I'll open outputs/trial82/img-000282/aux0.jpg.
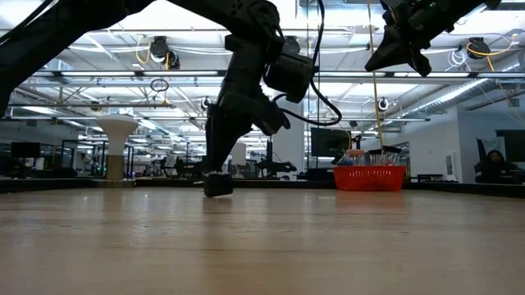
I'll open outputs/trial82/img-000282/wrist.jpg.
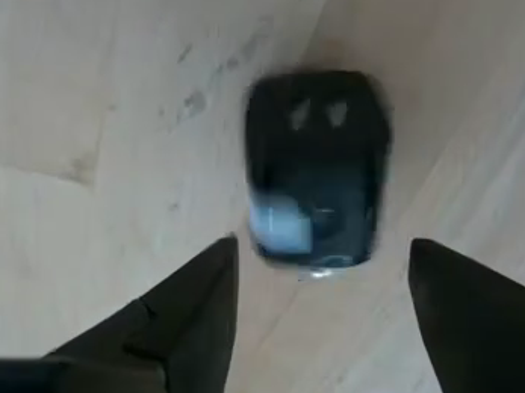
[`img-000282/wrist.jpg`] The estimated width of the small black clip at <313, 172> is 3.2cm.
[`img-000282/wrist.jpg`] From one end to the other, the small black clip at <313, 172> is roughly 5.0cm.
